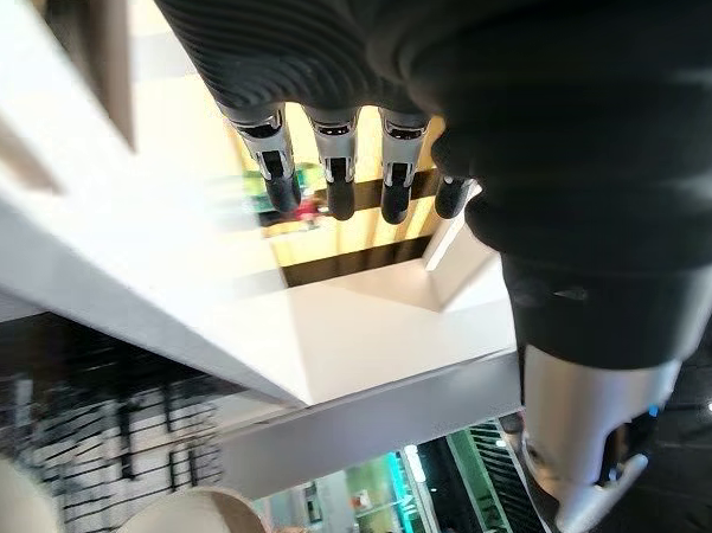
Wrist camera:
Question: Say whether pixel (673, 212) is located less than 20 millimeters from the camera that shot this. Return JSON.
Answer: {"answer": false}

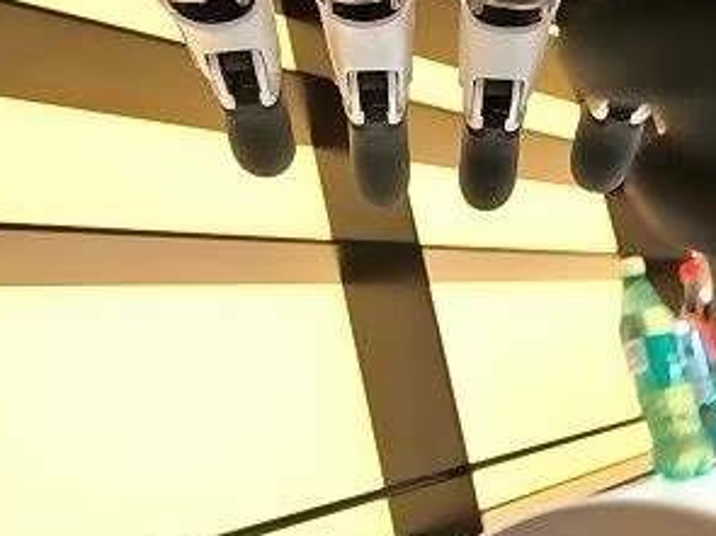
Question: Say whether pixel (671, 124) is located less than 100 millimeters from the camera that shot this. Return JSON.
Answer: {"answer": true}

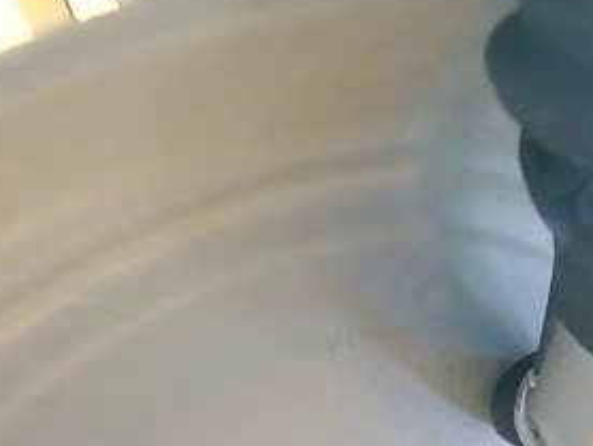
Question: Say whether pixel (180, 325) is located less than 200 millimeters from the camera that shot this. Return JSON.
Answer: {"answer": true}

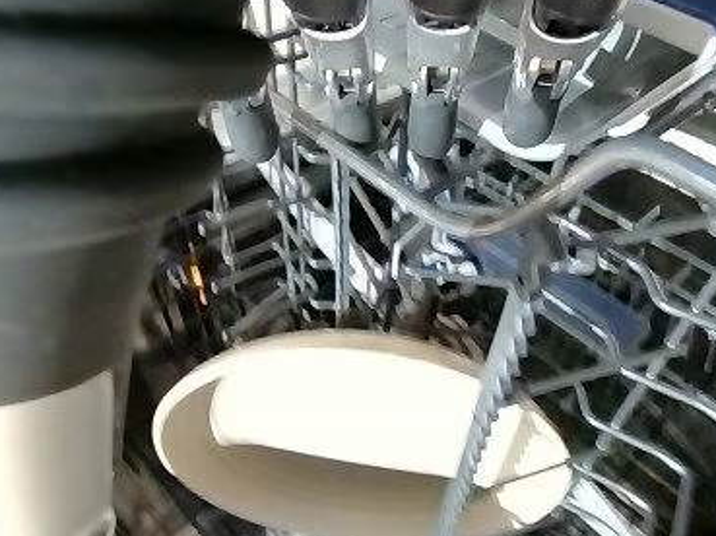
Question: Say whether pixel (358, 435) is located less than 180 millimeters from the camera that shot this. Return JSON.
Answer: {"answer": false}

